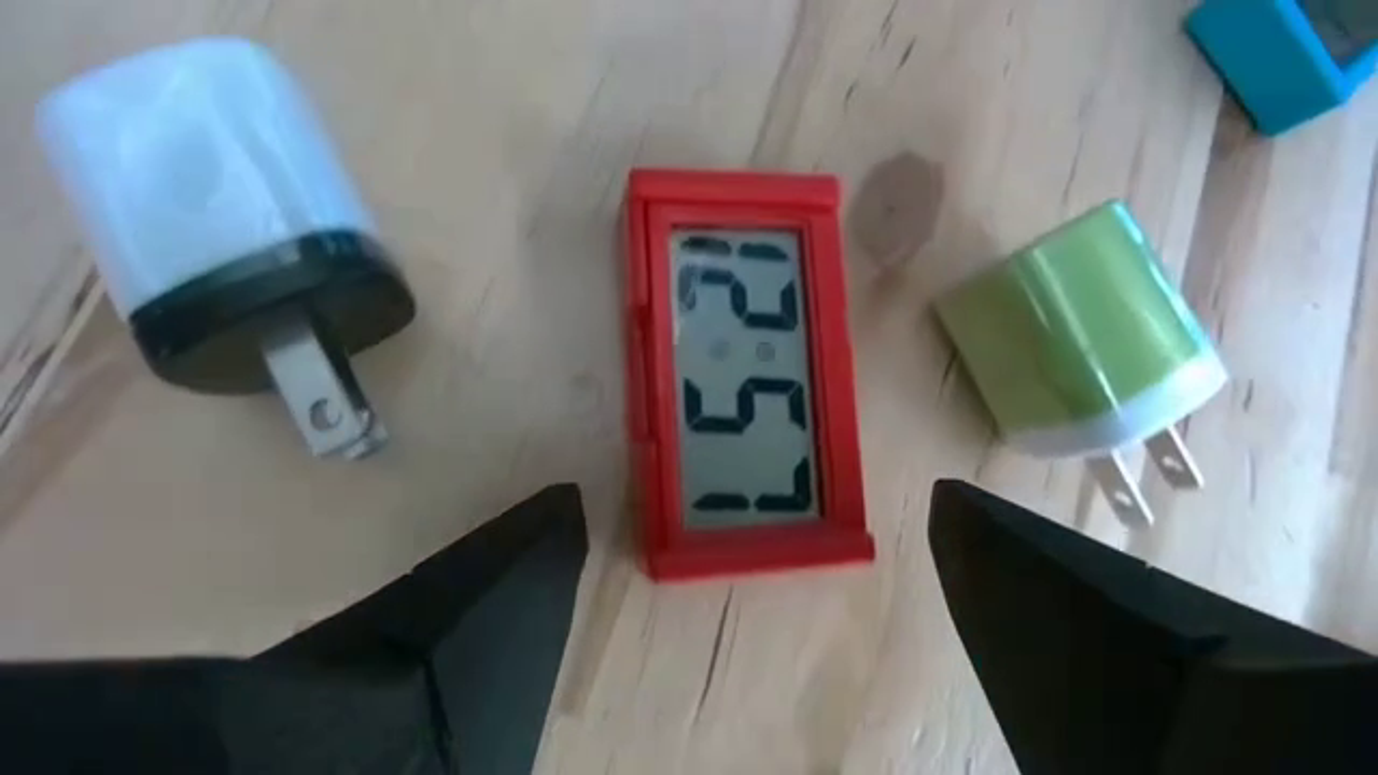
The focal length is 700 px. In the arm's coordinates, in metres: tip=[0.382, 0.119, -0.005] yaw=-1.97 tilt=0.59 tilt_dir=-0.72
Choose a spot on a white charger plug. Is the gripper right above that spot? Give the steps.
White charger plug: at (218, 216)
Spot straight below the gripper: (771, 504)
Error right in the image: about -0.070 m
Error up in the image: about 0.029 m
Image right, in the arm's axes = (cos(yaw), sin(yaw)) = (cos(-1.97), sin(-1.97)) = (-0.389, -0.921)
Image up, in the arm's axes = (-sin(yaw), cos(yaw)) = (0.921, -0.389)
Move = error right * image right + error up * image up = -0.070 * (-0.389, -0.921) + 0.029 * (0.921, -0.389) = (0.054, 0.053) m
New position = tip + move = (0.382, 0.119) + (0.054, 0.053) = (0.436, 0.172) m
Distance to move = sqrt(0.054^2 + 0.053^2) = 0.076 m
Lined up (within 0.02 m)? 0.076 >= 0.02, so no
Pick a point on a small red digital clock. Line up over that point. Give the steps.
Small red digital clock: at (743, 375)
Spot straight below the gripper: (771, 504)
Error right in the image: about -0.006 m
Error up in the image: about 0.019 m
Image right, in the arm's axes = (cos(yaw), sin(yaw)) = (cos(-1.97), sin(-1.97)) = (-0.389, -0.921)
Image up, in the arm's axes = (-sin(yaw), cos(yaw)) = (0.921, -0.389)
Move = error right * image right + error up * image up = -0.006 * (-0.389, -0.921) + 0.019 * (0.921, -0.389) = (0.020, -0.002) m
New position = tip + move = (0.382, 0.119) + (0.020, -0.002) = (0.402, 0.117) m
Distance to move = sqrt(0.020^2 + (-0.002)^2) = 0.02010 m
Lined up to begin with (within 0.02 m)? 0.02010 >= 0.02, so no
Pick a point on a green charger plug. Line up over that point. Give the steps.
Green charger plug: at (1077, 323)
Spot straight below the gripper: (771, 504)
Error right in the image: about 0.039 m
Error up in the image: about 0.025 m
Image right, in the arm's axes = (cos(yaw), sin(yaw)) = (cos(-1.97), sin(-1.97)) = (-0.389, -0.921)
Image up, in the arm's axes = (-sin(yaw), cos(yaw)) = (0.921, -0.389)
Move = error right * image right + error up * image up = 0.039 * (-0.389, -0.921) + 0.025 * (0.921, -0.389) = (0.008, -0.046) m
New position = tip + move = (0.382, 0.119) + (0.008, -0.046) = (0.390, 0.073) m
Distance to move = sqrt(0.008^2 + (-0.046)^2) = 0.047 m
Lined up to begin with (within 0.02 m)? 0.047 >= 0.02, so no
